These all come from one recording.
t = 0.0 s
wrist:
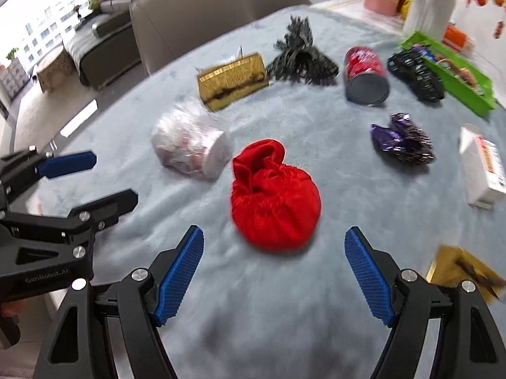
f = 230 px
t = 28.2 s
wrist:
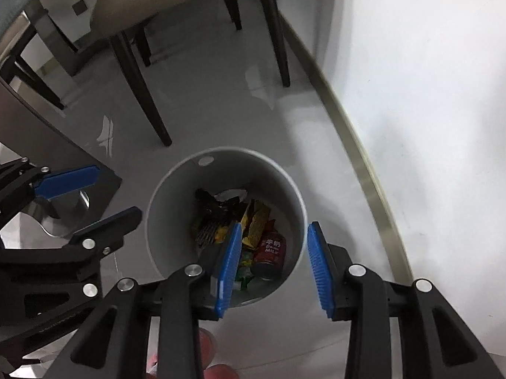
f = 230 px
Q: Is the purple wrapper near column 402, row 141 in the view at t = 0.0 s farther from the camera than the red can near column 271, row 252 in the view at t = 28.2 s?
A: nope
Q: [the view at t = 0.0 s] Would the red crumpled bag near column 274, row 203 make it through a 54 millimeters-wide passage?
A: nope
